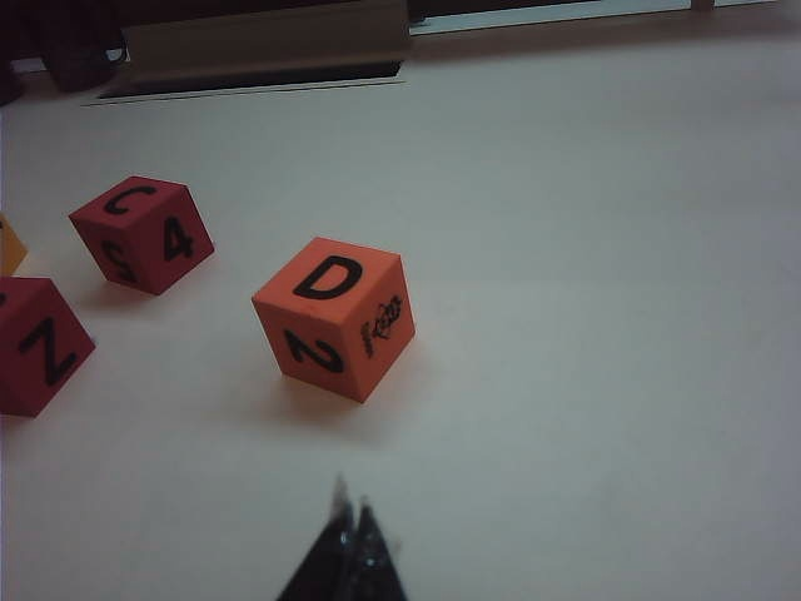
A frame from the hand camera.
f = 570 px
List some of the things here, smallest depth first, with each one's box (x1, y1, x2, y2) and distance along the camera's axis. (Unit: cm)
- orange cube: [253, 238, 414, 402]; 23.6 cm
- red cube: [0, 277, 95, 417]; 29.0 cm
- red cube: [70, 177, 214, 294]; 33.7 cm
- black object: [18, 0, 125, 91]; 69.5 cm

